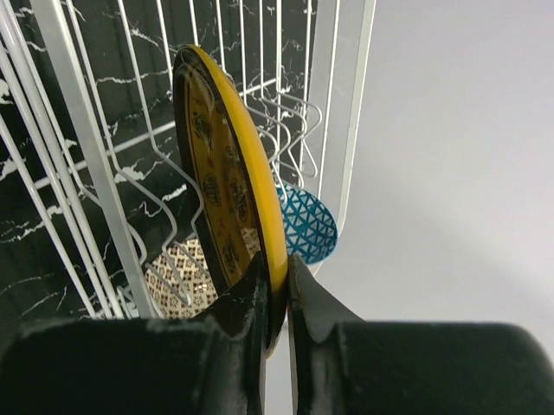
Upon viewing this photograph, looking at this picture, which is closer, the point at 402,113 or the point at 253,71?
the point at 253,71

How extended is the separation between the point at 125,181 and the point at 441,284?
1.673ft

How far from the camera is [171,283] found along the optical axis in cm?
31.1

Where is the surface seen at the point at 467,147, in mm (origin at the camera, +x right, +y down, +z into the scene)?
(253, -86, 454)

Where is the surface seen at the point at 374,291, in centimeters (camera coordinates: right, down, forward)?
(17.5, 15.0, 63.0)

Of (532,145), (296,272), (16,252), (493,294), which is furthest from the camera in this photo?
(493,294)

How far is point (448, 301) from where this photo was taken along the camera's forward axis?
564mm

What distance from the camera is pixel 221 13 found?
0.979 feet

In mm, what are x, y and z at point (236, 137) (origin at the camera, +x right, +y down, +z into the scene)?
(-15, -25, 113)

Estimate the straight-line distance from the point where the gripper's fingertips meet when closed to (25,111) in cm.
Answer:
16.1

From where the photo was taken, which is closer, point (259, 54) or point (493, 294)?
point (259, 54)

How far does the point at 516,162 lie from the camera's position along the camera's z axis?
17.06 inches

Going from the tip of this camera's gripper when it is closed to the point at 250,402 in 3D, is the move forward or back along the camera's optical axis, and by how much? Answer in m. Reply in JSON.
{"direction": "back", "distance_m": 0.079}

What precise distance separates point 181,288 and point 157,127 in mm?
145

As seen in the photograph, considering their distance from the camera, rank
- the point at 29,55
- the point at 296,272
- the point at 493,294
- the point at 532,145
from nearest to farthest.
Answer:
the point at 296,272, the point at 29,55, the point at 532,145, the point at 493,294

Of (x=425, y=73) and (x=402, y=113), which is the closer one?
(x=425, y=73)

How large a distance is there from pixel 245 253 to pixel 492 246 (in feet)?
1.50

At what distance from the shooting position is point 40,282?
21.9 centimetres

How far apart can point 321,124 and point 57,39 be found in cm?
46.8

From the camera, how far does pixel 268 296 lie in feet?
0.36

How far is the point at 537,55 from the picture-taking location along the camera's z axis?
0.38m

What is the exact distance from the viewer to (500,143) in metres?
0.43

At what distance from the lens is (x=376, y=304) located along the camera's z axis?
0.64m

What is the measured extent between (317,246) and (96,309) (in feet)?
0.67

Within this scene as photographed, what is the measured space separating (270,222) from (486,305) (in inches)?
22.01

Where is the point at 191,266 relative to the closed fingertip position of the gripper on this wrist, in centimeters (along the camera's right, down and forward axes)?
(-8.3, 3.4, 17.6)

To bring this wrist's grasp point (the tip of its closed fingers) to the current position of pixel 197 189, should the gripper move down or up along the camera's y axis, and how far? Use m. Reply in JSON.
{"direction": "up", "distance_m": 0.033}
